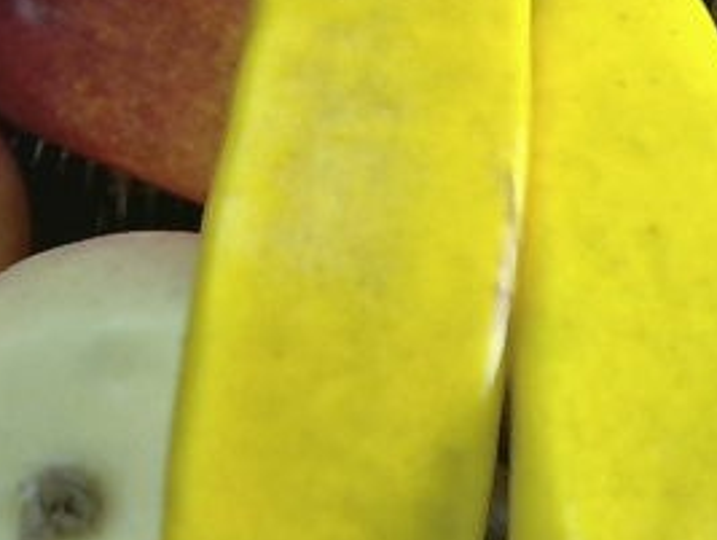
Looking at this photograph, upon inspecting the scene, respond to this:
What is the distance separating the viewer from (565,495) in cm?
13.2

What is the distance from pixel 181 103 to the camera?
19.8 cm

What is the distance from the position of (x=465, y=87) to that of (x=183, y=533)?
0.061 meters

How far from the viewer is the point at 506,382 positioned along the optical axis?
0.144 m

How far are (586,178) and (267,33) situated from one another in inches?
1.70

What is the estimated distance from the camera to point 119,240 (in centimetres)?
19.7

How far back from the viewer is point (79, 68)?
202 mm

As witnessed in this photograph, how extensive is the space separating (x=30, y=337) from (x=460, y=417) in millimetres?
71

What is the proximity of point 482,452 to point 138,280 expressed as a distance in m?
0.065

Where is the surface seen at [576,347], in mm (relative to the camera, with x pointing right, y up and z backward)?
(25, -9, -139)

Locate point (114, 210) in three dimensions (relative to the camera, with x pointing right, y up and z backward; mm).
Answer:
(-44, 11, -240)

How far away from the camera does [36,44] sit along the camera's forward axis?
0.203 metres

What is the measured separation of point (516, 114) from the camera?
0.495 ft

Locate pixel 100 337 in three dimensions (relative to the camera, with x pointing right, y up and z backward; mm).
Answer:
(-35, -9, -180)

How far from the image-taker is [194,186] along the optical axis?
0.662 feet

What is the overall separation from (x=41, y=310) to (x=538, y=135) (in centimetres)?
7.7

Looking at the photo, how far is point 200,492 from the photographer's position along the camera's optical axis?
141mm
